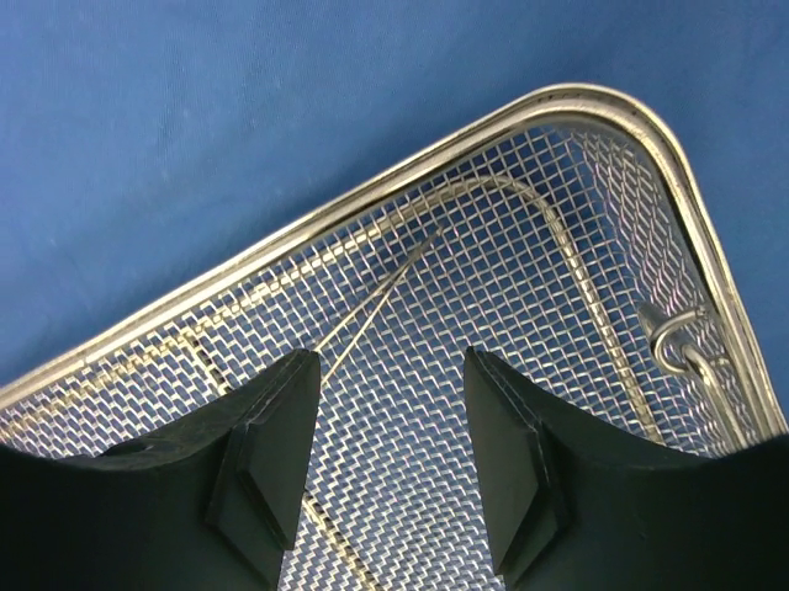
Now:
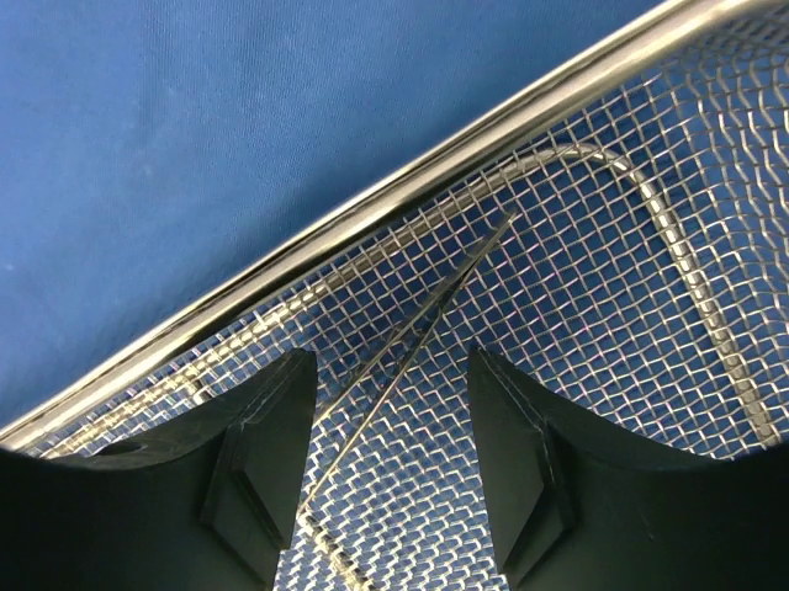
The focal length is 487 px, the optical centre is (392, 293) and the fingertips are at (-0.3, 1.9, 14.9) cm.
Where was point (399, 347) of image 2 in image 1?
[354, 325]
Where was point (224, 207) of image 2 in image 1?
[223, 206]
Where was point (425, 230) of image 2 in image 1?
[376, 234]
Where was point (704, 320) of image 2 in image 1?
[593, 320]
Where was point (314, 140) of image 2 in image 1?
[293, 160]
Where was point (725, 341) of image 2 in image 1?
[610, 337]
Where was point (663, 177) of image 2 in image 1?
[561, 206]
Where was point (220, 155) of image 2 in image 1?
[221, 166]
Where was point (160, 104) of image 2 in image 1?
[177, 124]
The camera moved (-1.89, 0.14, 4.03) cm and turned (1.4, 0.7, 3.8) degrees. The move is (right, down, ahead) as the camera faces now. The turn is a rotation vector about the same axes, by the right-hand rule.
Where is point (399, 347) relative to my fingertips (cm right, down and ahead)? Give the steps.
In image 1: (354, 325)
Lens distortion: small
With the camera's turn undone = (354, 325) rotated by (-1.4, -0.7, -3.8) degrees = (351, 340)
Disparity in x = 351 - 399 = -48 px
Pixels from centre = 351 - 392 = -41 px
Depth = (focal length × move right - pixels from centre × move ahead) / disparity = (487 × (-1.89) - (-41) × 4.03) / (-48) = (-920.43 - (-165.23)) / (-48) = -755.2 / (-48) = 15.7 cm
Right of the camera = (x - centre x) × depth / focal length = (399 - 392) × 15.7 / 487 = 0.2 cm
Down from the camera = (y - centre y) × depth / focal length = (347 - 293) × 15.7 / 487 = 1.7 cm
From the fingertips = (right, down, depth) - fingertips = (0.2, 1.7, 15.7) - (-0.3, 1.9, 14.9) = (0.5, -0.2, 0.8) cm
Would closing now pinch that exact spot? maybe
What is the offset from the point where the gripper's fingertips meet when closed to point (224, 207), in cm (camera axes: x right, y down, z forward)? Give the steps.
In image 1: (223, 206)
Lens distortion: small
With the camera's turn undone = (223, 206) rotated by (-1.4, -0.7, -3.8) degrees = (212, 229)
Disparity in y = 229 - 207 = 22 px
Pixels from centre = 229 - 293 = -64 px
Depth = (focal length × move down - pixels from centre × move ahead) / disparity = (487 × 0.14 - (-64) × 4.03) / 22 = (68.18 - (-257.92)) / 22 = 326.1 / 22 = 14.8 cm
Right of the camera = (x - centre x) × depth / focal length = (224 - 392) × 14.8 / 487 = -5.1 cm
Down from the camera = (y - centre y) × depth / focal length = (207 - 293) × 14.8 / 487 = -2.6 cm
From the fingertips = (right, down, depth) - fingertips = (-5.1, -2.6, 14.8) - (-0.3, 1.9, 14.9) = (-4.8, -4.5, -0.1) cm
Would closing now pinch that exact spot? no
